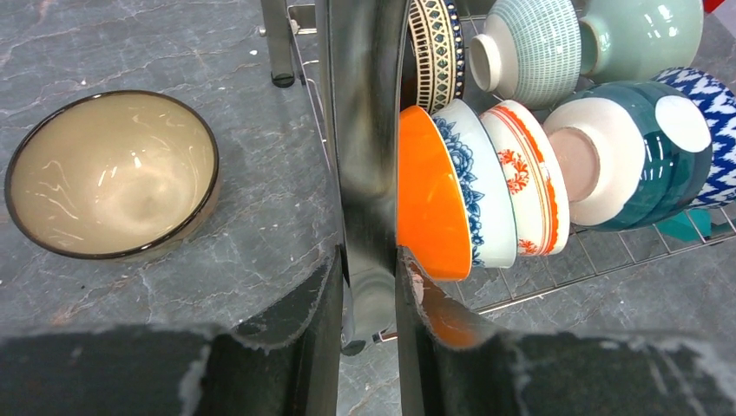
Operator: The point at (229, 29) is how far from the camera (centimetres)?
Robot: 39.5 centimetres
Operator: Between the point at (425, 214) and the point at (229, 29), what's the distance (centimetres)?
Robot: 32.9 centimetres
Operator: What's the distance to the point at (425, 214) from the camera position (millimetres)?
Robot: 201 millimetres
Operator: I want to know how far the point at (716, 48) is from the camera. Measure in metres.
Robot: 0.503 metres
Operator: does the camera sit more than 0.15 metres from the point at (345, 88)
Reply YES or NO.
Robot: NO
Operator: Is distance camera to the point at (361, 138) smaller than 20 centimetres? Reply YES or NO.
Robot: YES
